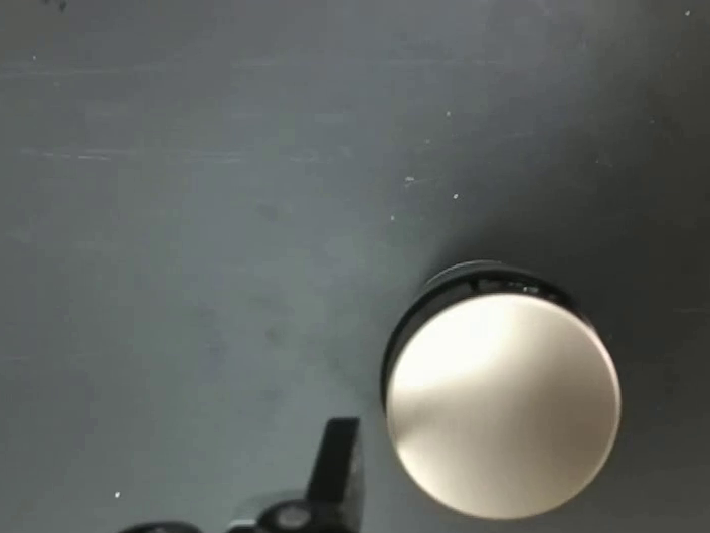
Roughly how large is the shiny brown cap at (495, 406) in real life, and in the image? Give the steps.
Physical span ~ 5.4 cm
Edge pixels: (385, 406), (619, 406)
Span in the image = 619 - 385 = 234 px
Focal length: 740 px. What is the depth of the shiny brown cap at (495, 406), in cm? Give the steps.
Distance from the camera = focal length * physical span / span in the image = 740 * 5.4 / 234 = 17.1 cm
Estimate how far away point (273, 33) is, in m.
0.27
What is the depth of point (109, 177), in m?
0.28
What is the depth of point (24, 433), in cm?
30.2
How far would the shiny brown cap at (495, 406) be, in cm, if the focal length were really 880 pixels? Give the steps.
Distance from the camera = focal length * physical span / span in the image = 880 * 5.4 / 234 = 20.3 cm
